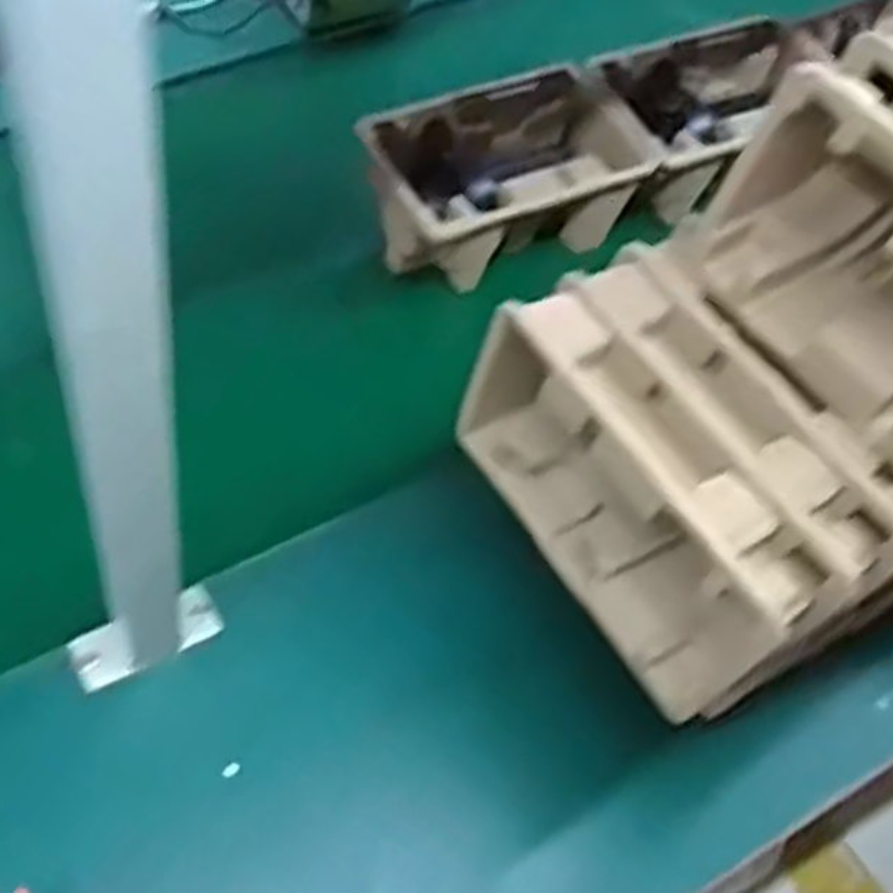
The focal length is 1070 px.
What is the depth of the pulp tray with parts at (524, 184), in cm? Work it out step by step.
Edge pixels: (379, 223), (656, 143)
Actual span ≈ 25.4 cm
Span in pixels = √((656 − 379)² + (223 − 143)²) = 288 px
Distance from the camera = focal length × actual span / span in pixels = 1070 × 25.4 / 288 = 94.4 cm
